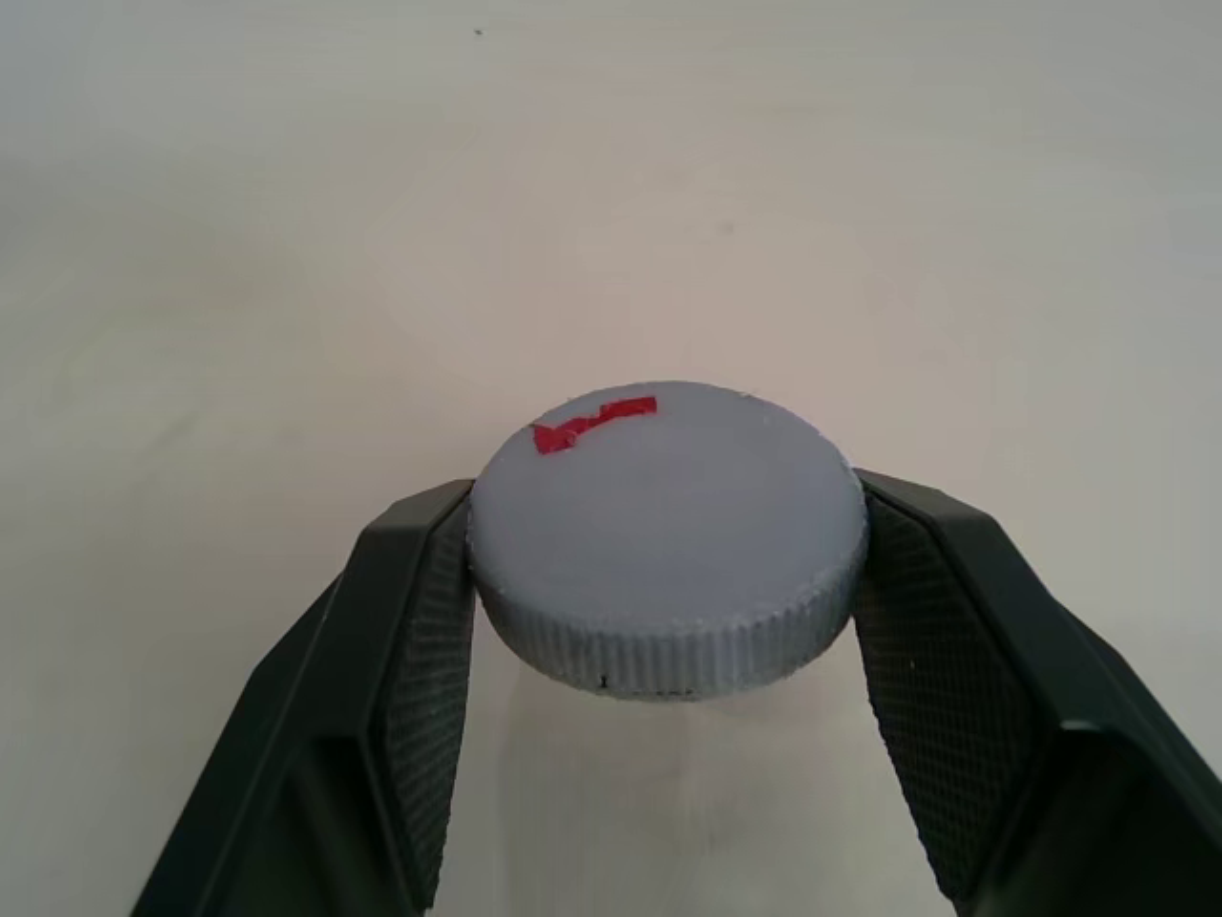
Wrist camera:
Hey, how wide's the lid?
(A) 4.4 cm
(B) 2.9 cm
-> A
